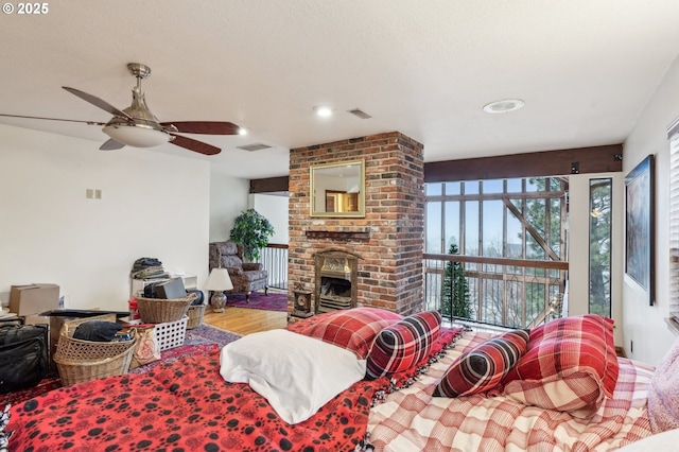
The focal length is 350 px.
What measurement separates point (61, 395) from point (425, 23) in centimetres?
219

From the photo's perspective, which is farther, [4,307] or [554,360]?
[4,307]

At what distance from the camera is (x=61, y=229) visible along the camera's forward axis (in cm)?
383

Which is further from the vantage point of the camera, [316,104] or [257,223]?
[257,223]

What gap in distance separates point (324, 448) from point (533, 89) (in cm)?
252

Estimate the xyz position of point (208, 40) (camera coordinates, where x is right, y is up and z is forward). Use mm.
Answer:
(-678, 958, 1801)

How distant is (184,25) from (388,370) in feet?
6.18

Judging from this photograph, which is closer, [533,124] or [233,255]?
[533,124]

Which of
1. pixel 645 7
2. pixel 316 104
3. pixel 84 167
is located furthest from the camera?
pixel 84 167

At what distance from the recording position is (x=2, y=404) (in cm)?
231

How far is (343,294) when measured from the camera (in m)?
4.03

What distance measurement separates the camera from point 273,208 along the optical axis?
823 cm

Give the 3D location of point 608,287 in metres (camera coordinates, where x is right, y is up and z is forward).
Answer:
(3.02, -0.69, 3.91)

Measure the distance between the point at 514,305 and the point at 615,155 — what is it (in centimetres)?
278

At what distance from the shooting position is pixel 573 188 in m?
4.08

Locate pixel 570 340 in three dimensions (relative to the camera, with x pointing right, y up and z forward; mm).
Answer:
(970, -479, 1463)

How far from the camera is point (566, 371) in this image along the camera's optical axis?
1.33 metres

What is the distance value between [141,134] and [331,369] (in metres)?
1.71

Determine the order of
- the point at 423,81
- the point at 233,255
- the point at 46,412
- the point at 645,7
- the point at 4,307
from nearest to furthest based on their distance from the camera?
the point at 46,412
the point at 645,7
the point at 423,81
the point at 4,307
the point at 233,255

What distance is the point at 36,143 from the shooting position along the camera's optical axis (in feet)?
11.9

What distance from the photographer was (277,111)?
116 inches

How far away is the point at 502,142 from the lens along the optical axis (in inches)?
154

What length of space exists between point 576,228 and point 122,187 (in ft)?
18.0
